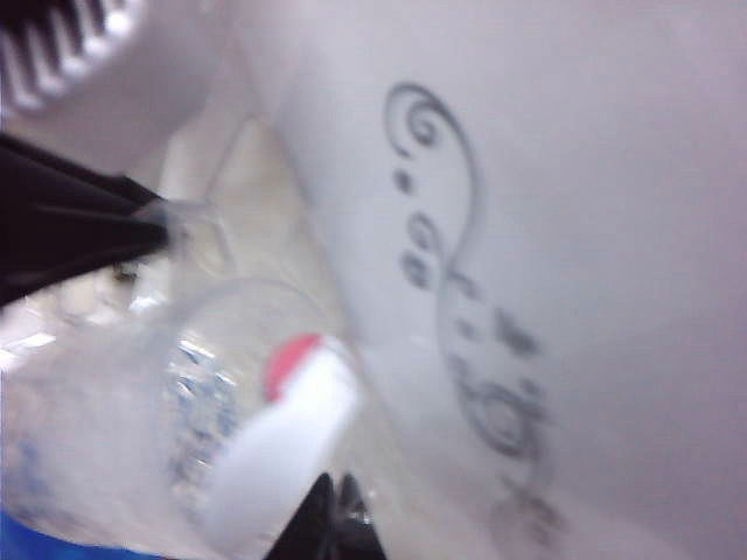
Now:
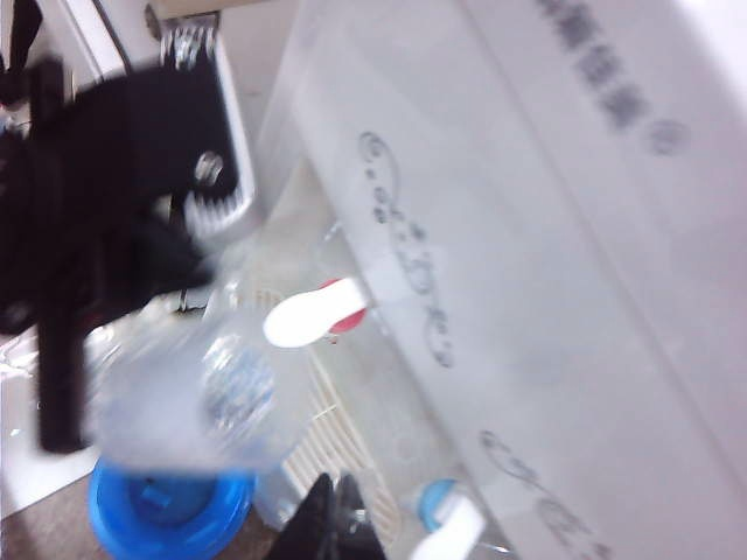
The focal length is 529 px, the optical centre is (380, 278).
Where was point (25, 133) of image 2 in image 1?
out of view
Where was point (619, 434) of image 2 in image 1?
out of view
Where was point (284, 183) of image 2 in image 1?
[227, 165]
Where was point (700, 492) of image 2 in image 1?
out of view
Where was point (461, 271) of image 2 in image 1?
[641, 465]
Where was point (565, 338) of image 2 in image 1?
out of view
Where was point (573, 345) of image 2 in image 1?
out of view
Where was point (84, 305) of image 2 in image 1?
out of view
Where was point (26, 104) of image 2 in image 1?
out of view
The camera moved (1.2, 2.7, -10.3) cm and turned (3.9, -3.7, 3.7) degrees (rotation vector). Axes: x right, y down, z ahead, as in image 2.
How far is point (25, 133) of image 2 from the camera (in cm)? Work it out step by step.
Match in image 1: out of view, so can't triangulate
Depth by eye ≈ 19.6 cm
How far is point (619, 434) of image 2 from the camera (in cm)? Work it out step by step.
Match in image 1: out of view, so can't triangulate
Depth by eye ≈ 13.7 cm
